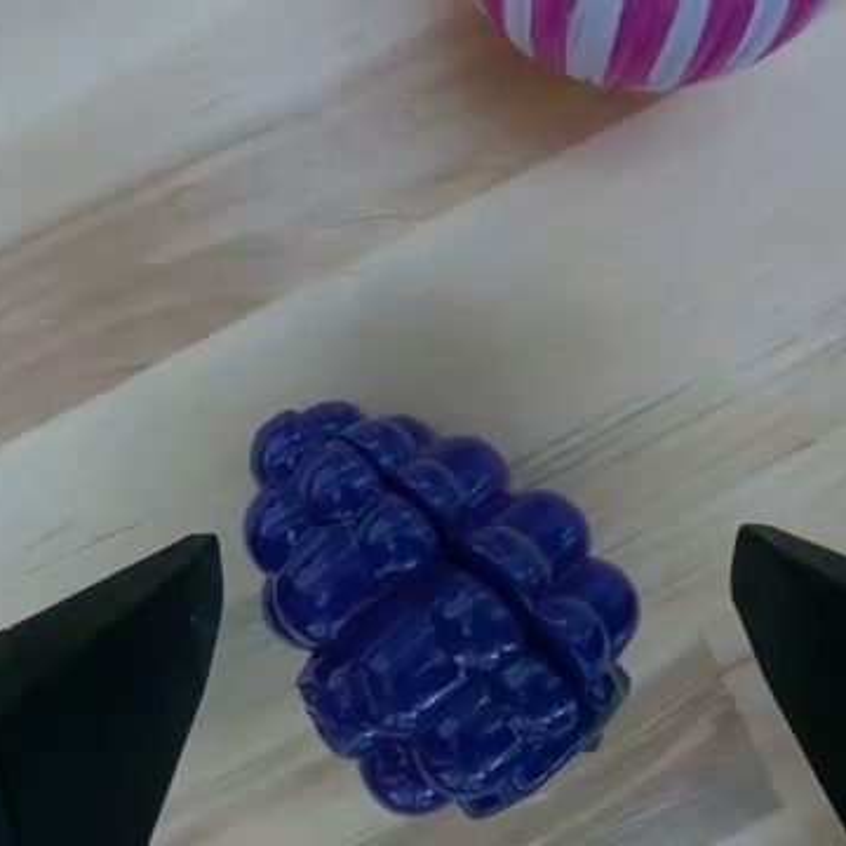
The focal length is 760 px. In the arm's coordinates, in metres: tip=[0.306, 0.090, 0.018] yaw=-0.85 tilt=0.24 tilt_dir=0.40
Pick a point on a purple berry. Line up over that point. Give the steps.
Purple berry: at (440, 616)
Going straight down, the gripper lands at: (474, 564)
Gap right in the image ≈ -0.007 m
Gap up in the image ≈ -0.003 m
Image right, in the arm's axes = (cos(yaw), sin(yaw)) = (cos(-0.85), sin(-0.85)) = (0.660, -0.751)
Image up, in the arm's axes = (-sin(yaw), cos(yaw)) = (0.751, 0.660)
Move = gap right × image right + gap up × image up = -0.007 × (0.660, -0.751) + (-0.003) × (0.751, 0.660) = (-0.007, 0.003) m
Goal = tip + move = (0.306, 0.090) + (-0.007, 0.003) = (0.299, 0.093) m
Length of the move = √((-0.007)² + 0.003²) = 0.008 m
Lined up already (within 0.02 m)? 0.008 < 0.02, so yes
